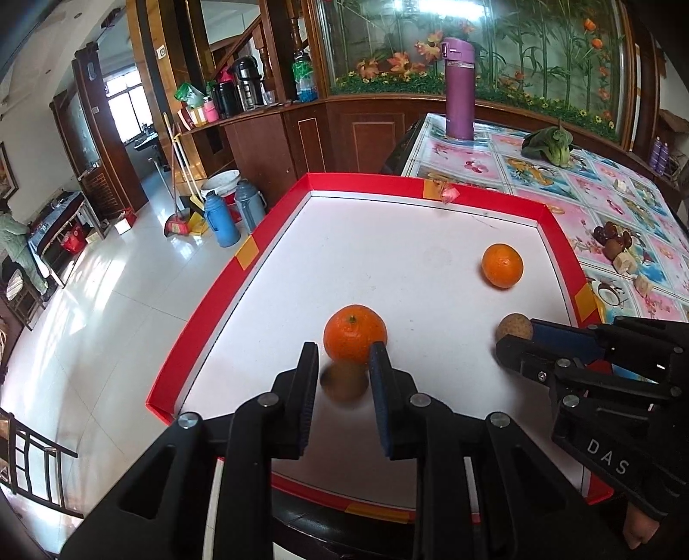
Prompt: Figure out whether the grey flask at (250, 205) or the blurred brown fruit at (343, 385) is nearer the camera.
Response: the blurred brown fruit

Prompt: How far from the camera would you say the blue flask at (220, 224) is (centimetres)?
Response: 145.7 centimetres

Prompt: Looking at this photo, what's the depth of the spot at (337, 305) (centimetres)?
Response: 17.6 centimetres

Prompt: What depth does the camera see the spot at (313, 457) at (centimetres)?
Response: 11.3 centimetres

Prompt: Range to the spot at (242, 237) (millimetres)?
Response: 1619 millimetres

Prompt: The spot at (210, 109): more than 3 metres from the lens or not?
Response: nope

